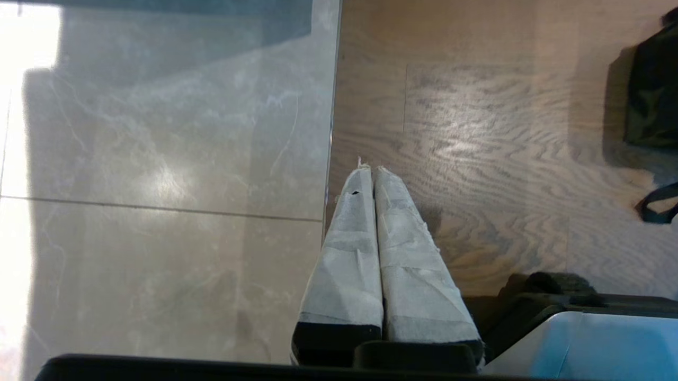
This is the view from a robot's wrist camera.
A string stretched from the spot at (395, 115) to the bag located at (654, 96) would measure 42 cm.
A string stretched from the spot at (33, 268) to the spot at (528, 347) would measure 83 cm.
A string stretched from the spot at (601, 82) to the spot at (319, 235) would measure 58 cm.
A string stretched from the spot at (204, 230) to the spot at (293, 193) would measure 17 cm.
